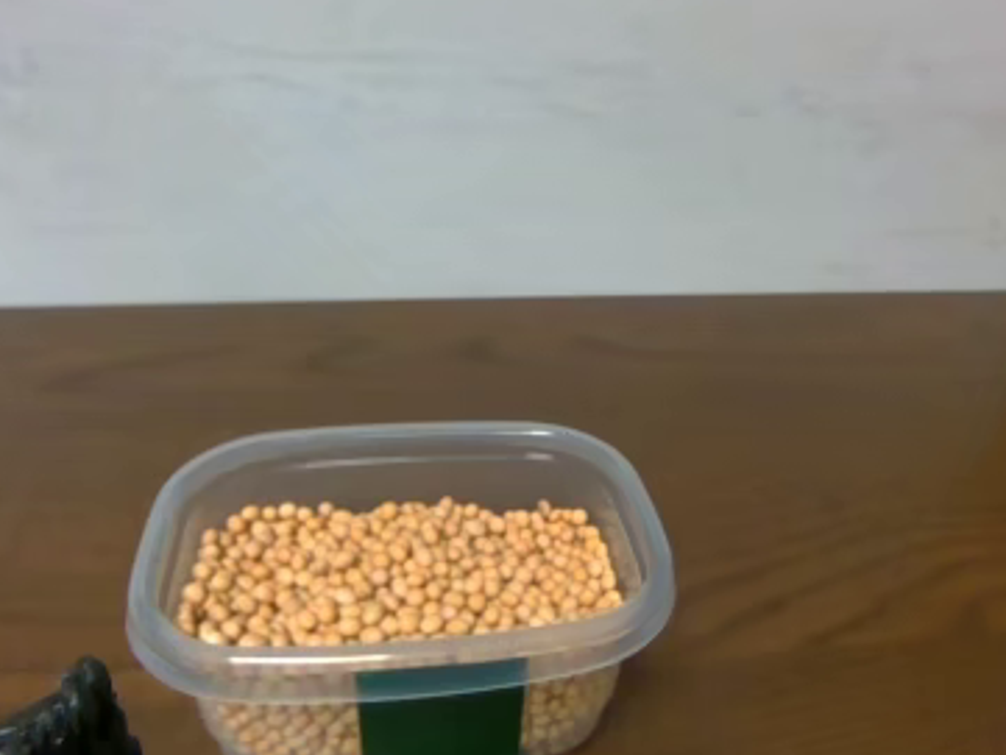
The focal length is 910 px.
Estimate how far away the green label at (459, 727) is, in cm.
25.8
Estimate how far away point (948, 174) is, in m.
0.634
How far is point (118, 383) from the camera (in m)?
0.496
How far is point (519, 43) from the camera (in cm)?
53.9
